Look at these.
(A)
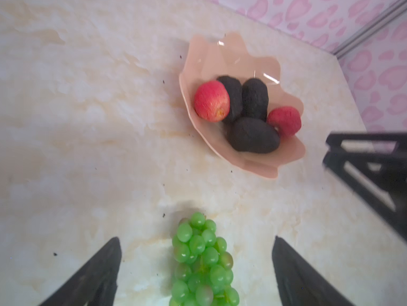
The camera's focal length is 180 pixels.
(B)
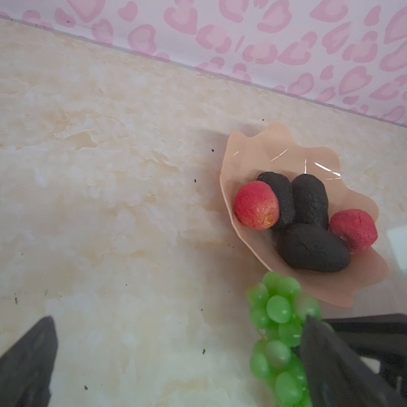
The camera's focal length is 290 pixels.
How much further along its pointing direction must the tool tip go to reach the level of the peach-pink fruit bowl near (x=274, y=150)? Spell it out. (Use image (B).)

Thirty-six centimetres

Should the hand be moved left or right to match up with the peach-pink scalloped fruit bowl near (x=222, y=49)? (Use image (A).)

Right

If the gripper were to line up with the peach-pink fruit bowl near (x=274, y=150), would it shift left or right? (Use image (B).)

Right

